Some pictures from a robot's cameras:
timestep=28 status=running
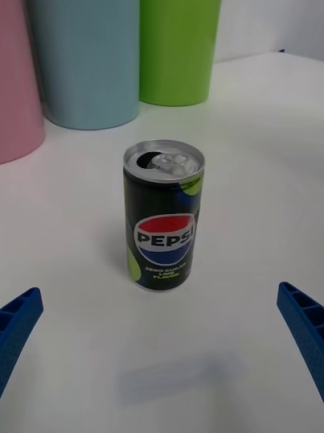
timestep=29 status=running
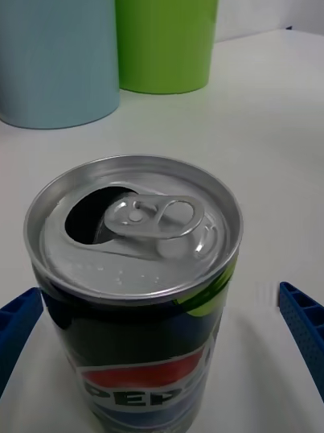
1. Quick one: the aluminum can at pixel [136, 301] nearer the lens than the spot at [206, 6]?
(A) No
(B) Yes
B
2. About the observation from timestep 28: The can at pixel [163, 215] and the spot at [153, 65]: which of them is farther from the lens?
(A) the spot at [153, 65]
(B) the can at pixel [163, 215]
A
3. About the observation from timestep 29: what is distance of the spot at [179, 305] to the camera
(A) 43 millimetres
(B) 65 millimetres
B
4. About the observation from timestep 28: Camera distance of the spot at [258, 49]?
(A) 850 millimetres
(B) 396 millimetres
A
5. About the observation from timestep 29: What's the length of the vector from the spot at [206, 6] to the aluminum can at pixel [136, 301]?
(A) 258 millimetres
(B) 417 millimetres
B
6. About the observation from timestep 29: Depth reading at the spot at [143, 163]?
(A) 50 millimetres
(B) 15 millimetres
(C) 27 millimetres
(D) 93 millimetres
D
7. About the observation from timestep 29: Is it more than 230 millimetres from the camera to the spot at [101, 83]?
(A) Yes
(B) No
A
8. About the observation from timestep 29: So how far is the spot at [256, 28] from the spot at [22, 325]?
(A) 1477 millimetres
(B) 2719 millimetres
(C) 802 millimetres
C
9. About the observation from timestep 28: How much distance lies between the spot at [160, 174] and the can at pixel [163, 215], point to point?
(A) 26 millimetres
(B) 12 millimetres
A
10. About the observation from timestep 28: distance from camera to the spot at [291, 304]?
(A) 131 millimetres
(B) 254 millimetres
A
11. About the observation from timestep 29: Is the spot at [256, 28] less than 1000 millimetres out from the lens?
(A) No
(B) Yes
B
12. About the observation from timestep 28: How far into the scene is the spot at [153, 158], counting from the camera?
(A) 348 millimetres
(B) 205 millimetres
B
